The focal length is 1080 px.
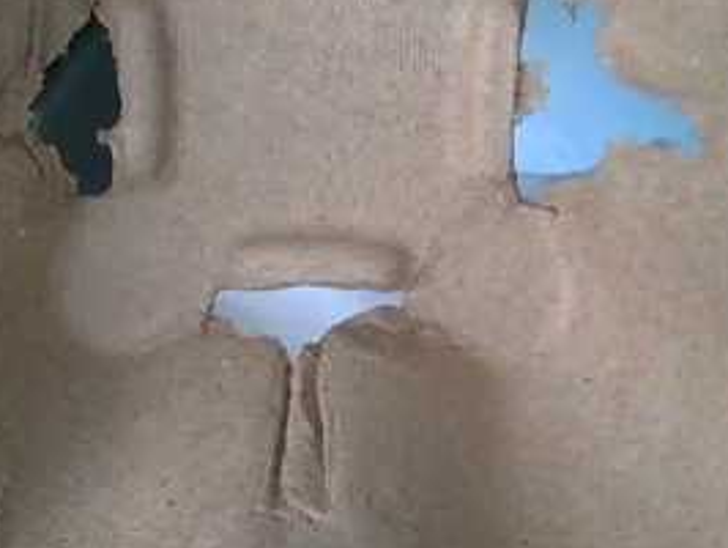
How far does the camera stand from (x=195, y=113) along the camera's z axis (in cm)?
10.5

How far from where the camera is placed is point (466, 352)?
0.109 meters

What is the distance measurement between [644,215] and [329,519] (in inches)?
1.57

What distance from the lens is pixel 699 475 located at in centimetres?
9.2

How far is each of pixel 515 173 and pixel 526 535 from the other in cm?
3.8

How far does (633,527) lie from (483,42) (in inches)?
1.93

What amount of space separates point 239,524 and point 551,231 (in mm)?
44

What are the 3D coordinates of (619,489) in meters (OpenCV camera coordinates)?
(0.023, 0.019, 0.096)

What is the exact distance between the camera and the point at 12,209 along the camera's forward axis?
0.317 feet

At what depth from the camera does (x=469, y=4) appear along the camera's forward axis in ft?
0.355

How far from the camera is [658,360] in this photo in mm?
98

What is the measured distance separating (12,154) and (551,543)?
5.9 cm

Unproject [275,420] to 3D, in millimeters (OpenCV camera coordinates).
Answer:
(-8, 13, 97)

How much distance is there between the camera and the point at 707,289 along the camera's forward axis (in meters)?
0.094

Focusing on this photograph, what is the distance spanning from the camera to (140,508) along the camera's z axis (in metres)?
0.091

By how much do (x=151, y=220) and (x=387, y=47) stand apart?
0.029 metres

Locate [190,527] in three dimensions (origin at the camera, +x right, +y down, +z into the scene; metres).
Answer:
(-0.015, 0.022, 0.089)

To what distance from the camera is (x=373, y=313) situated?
0.110 m
